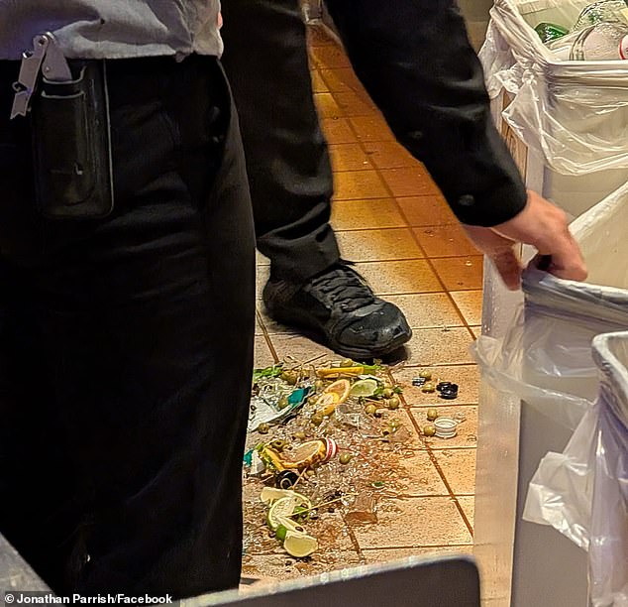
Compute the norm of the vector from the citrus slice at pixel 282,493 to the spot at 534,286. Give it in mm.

869 mm

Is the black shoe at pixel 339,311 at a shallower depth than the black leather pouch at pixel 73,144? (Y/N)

N

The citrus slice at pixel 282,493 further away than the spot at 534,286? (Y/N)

Y

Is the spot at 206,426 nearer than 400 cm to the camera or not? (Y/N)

Y

